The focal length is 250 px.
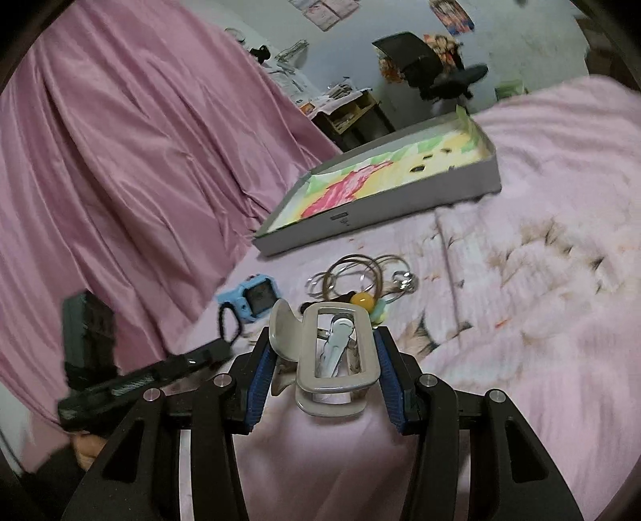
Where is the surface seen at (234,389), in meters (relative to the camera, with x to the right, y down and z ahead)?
(-0.030, 0.041, 0.074)

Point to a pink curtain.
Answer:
[120,160]

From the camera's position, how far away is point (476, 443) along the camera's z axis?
55mm

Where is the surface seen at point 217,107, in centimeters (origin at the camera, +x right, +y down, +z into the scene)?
(-49.7, -77.2, 89.8)

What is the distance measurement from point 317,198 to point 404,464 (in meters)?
0.408

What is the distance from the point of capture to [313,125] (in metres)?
0.933

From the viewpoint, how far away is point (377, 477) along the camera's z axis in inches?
2.89

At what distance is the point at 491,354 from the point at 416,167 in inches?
10.94

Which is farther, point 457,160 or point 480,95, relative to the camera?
point 480,95

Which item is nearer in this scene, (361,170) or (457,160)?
(457,160)

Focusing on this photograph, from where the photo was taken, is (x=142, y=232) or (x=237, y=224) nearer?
(x=142, y=232)

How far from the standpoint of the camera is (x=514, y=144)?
0.629 ft

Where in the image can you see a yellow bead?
(361,300)

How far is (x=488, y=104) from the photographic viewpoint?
1.240 meters

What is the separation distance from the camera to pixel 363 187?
34.2 cm

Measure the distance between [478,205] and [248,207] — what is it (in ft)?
2.978

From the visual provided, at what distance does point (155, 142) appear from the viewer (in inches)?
22.32

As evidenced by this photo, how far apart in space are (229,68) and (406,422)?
1482 mm

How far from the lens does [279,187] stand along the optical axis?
3.083 feet
